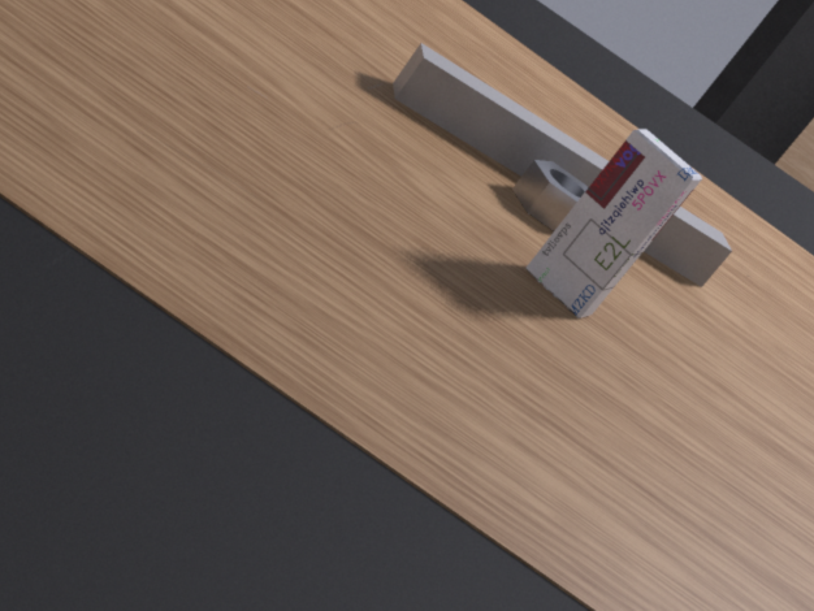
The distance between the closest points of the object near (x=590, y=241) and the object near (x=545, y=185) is 4.4 centimeters.
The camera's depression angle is 22°.
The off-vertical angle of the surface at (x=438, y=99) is 0°.
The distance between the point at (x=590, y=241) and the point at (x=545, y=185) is 6.0 centimeters.
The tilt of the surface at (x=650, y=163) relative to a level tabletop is 90°.
